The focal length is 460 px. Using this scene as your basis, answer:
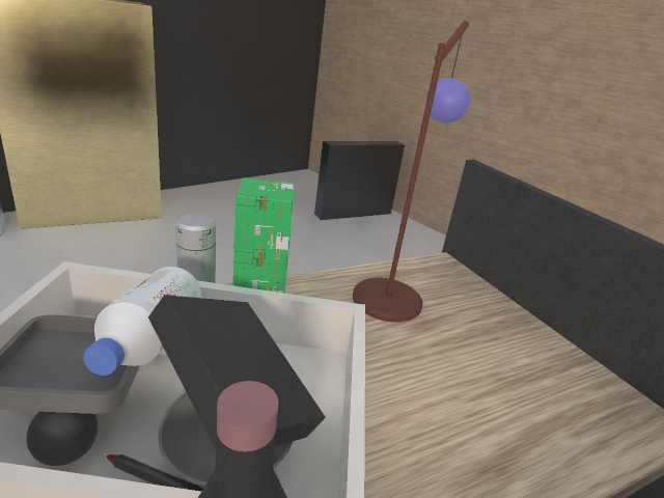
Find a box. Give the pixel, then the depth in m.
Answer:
(263, 233), 0.576 m

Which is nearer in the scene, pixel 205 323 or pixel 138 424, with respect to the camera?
pixel 205 323

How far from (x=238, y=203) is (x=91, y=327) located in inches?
8.69

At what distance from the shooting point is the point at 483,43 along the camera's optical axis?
102.42 inches

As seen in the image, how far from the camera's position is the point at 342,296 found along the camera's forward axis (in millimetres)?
753

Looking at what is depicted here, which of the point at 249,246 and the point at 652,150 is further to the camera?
the point at 652,150

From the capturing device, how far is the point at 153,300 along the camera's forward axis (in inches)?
18.16

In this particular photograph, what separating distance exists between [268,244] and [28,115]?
2.256m

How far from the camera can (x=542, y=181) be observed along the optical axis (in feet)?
8.307

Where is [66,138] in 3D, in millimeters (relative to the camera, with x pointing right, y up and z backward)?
(-1357, 565, -2355)

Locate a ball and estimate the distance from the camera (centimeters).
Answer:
(61, 437), 40.3 centimeters

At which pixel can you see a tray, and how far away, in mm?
[60, 367], 465 mm

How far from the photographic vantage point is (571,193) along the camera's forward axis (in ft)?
7.984

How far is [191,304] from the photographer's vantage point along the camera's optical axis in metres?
0.445

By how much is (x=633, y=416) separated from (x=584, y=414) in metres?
0.067

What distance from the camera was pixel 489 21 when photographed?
2.552 m

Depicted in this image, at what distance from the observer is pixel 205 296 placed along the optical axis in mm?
597

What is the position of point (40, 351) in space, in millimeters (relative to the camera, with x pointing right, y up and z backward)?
(-307, -108, -485)

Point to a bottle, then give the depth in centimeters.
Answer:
(132, 322), 43.0 centimeters

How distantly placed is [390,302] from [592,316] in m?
0.298

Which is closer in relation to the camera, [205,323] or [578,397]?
[205,323]
